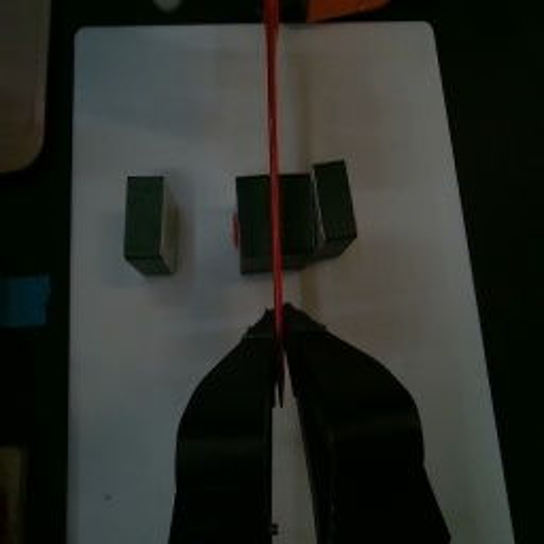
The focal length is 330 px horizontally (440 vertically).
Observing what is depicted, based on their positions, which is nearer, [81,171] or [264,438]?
[264,438]

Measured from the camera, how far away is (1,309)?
202mm

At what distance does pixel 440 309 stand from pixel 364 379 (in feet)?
0.50

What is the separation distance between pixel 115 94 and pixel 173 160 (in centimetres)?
5.7

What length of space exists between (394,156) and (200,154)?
0.437 feet

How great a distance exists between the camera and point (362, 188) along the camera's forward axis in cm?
22.6

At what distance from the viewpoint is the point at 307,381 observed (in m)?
0.10

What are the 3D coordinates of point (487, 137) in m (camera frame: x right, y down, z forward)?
(0.163, -0.078, 0.246)

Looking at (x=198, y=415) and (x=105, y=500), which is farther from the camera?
(x=105, y=500)

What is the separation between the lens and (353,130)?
230mm

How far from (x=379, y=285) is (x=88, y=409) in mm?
188

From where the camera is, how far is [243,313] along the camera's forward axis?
0.20m

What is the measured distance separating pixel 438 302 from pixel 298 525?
135 mm

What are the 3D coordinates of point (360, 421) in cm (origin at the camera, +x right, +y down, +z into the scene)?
(1.9, 2.5, 7.2)

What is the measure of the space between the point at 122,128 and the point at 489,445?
0.28m

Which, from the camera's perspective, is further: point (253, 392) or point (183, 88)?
point (183, 88)

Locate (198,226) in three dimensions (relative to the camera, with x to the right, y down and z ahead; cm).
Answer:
(-4.8, -2.3, 21.1)

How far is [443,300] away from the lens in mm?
212

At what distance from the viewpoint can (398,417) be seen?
0.07 meters

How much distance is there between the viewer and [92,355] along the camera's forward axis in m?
0.20

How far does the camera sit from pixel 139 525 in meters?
0.18
